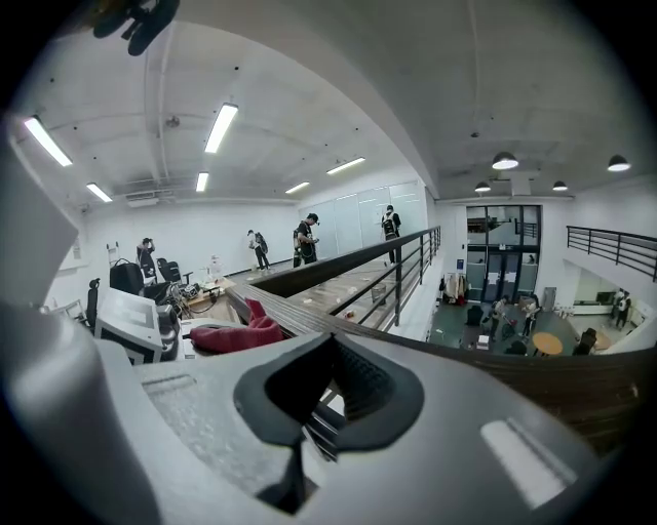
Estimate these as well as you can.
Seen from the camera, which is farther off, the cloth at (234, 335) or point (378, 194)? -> Comparing how far the cloth at (234, 335) and point (378, 194) are from the camera, the farther is point (378, 194).
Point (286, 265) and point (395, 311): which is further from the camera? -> Ranking point (286, 265) and point (395, 311) by depth, the farther comes out as point (286, 265).
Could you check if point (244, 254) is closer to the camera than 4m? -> no
